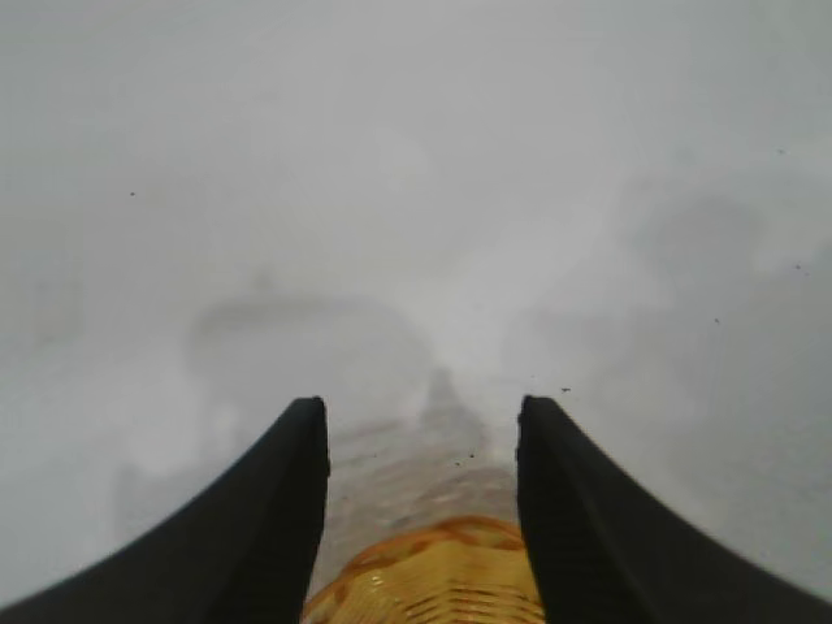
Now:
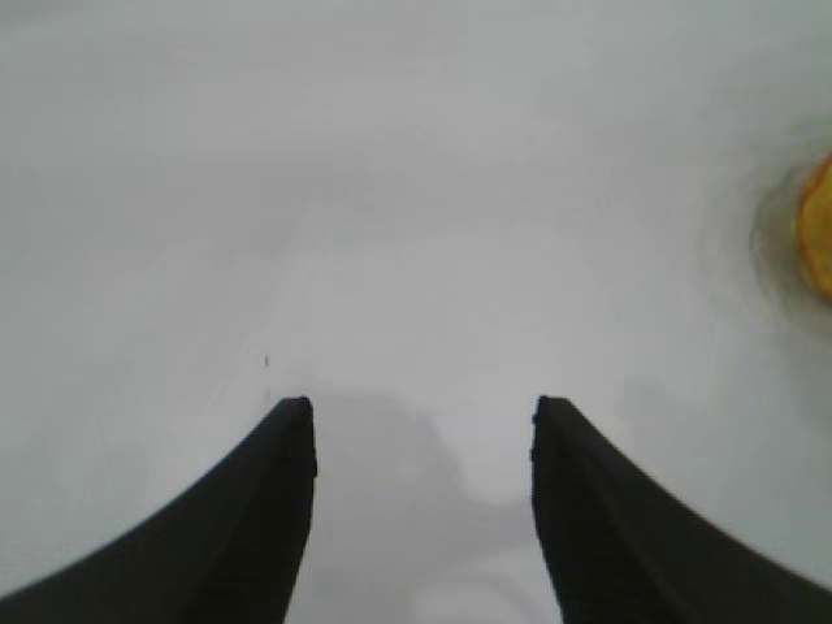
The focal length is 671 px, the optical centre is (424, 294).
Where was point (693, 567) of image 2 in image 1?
on the gripper
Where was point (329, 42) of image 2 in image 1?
out of view
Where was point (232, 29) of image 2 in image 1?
out of view
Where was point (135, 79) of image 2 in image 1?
out of view
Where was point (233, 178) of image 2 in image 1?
out of view
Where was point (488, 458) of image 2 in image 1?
out of view
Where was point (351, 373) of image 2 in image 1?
out of view
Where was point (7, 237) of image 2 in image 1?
out of view
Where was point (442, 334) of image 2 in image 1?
out of view
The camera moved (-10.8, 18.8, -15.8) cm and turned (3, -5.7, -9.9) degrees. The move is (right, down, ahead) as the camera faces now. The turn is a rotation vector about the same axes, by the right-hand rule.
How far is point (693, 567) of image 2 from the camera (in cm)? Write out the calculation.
Same point in image 1: it moves with the camera, so can't triangulate
Depth ≈ 7.0 cm
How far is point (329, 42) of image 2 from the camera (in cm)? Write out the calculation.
Same point in image 1: out of view, so can't triangulate
Depth ≈ 40.8 cm
